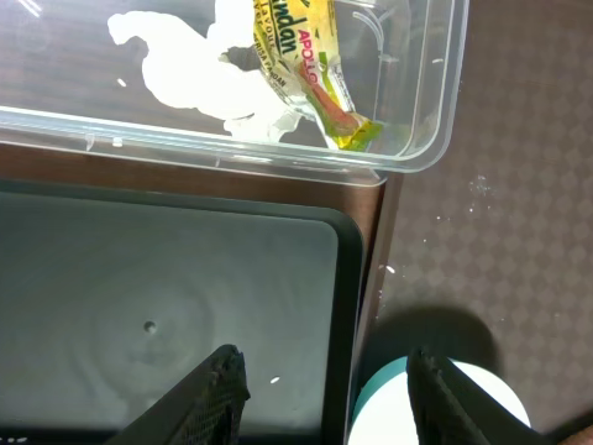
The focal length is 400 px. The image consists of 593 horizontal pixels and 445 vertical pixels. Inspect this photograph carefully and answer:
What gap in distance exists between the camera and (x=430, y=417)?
0.254ft

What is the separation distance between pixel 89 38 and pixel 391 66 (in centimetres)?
20.3

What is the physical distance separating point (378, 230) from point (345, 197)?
0.110ft

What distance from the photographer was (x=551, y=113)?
0.934ft

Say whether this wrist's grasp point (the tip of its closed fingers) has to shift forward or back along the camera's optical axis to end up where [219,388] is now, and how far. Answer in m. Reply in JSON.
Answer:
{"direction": "back", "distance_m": 0.018}

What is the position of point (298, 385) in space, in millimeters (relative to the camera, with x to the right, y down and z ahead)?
(2, 115, 284)

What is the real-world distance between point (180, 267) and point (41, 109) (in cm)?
13.8

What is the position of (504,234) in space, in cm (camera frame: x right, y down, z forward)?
(15.4, 0.9, 28.6)

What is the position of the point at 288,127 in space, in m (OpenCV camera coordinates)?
(-0.004, -0.057, 0.242)

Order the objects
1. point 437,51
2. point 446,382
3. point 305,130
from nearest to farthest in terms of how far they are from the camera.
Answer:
point 446,382 → point 437,51 → point 305,130

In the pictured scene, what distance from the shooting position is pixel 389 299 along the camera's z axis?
285 millimetres

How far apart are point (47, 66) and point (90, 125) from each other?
52mm

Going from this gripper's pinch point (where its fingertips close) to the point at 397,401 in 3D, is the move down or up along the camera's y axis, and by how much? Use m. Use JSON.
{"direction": "down", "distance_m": 0.093}

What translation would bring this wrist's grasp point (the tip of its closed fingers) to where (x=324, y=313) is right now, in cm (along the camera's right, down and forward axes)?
(1.5, 3.0, 18.8)

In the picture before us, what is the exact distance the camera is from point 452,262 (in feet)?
0.936

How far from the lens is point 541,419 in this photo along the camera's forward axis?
291 millimetres

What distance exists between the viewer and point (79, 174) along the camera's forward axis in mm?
276

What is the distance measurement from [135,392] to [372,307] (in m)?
0.174

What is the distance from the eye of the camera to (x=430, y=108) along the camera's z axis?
0.606 ft

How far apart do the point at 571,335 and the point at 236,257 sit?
258mm

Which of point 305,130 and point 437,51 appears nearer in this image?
point 437,51

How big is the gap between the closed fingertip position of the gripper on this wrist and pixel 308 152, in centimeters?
10.8

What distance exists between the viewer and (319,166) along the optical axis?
0.899 feet

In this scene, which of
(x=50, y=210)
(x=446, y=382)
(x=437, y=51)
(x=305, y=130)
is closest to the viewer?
(x=446, y=382)

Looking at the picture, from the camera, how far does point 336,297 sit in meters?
0.283

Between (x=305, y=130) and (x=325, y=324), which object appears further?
(x=325, y=324)
